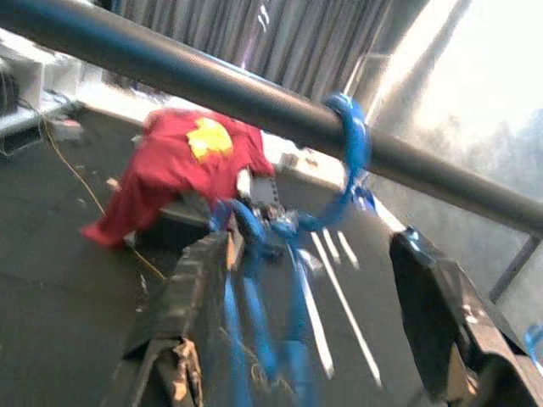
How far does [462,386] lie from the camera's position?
0.067m

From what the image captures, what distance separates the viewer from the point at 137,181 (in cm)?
105.2

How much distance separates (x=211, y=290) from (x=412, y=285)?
50mm

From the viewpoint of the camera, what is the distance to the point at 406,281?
89mm

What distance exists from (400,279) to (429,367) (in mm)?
23

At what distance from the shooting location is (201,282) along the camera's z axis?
0.252 ft

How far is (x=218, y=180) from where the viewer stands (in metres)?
1.104

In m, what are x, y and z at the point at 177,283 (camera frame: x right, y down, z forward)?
(-0.021, 0.019, 0.076)

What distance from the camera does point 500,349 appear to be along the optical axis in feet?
0.201

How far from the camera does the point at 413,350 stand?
8.7 centimetres

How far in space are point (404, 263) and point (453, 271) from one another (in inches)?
0.58

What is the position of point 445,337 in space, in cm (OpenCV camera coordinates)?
(3.6, 2.9, 7.1)

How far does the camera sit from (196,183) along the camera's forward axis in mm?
1080

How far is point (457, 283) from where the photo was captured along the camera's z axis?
7.4 centimetres

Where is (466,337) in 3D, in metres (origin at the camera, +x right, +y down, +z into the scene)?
(0.037, 0.027, 0.065)
